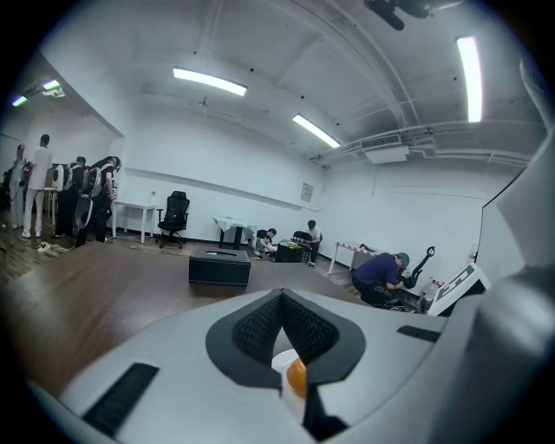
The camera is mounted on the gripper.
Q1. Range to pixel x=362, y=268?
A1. 175.7 centimetres

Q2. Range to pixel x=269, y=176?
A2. 362.1 centimetres

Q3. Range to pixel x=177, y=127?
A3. 228.7 centimetres

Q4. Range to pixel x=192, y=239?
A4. 294.5 centimetres

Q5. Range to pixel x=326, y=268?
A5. 315.3 centimetres

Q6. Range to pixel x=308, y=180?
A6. 425.1 centimetres

